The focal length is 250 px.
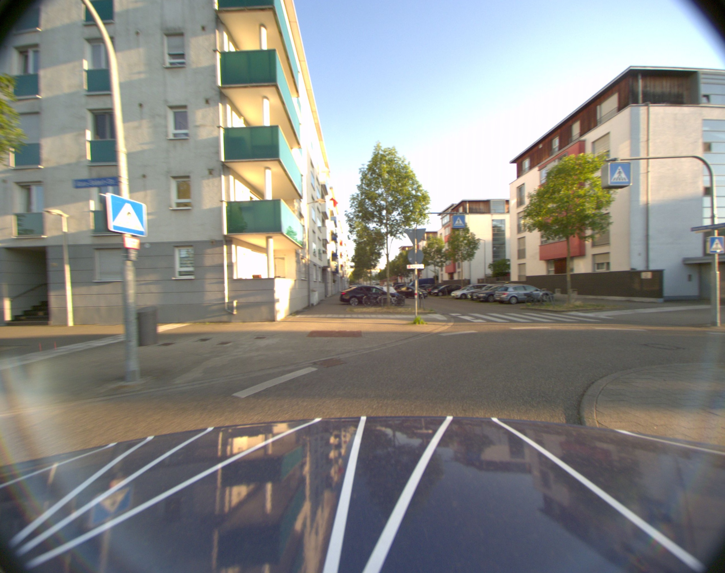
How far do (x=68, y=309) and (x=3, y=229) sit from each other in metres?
4.32

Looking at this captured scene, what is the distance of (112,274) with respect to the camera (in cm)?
1049

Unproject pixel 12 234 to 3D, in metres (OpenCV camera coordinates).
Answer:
(-14.39, -2.24, 10.41)

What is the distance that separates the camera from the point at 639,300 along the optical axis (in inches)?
629

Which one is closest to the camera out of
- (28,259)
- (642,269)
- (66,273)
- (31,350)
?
(31,350)

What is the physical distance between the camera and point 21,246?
10.4 m

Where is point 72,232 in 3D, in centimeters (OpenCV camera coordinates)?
(-1182, -232, 1033)

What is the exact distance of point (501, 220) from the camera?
140 feet

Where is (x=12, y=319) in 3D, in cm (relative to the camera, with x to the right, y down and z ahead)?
(-1475, 128, 1069)

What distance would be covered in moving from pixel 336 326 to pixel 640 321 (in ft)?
42.9

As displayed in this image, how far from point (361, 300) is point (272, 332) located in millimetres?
7932

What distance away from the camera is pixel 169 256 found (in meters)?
10.3

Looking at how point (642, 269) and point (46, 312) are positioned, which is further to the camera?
point (642, 269)

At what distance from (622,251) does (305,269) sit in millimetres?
21107

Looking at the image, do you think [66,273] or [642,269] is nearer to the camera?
[66,273]

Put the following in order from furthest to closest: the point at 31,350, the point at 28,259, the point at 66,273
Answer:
the point at 28,259
the point at 66,273
the point at 31,350

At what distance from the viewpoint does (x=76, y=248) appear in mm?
10355

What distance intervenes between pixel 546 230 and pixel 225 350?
663 inches

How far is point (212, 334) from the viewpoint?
28.8ft

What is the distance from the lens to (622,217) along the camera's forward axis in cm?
1680

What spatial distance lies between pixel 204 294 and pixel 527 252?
2839 centimetres

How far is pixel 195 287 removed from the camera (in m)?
10.3
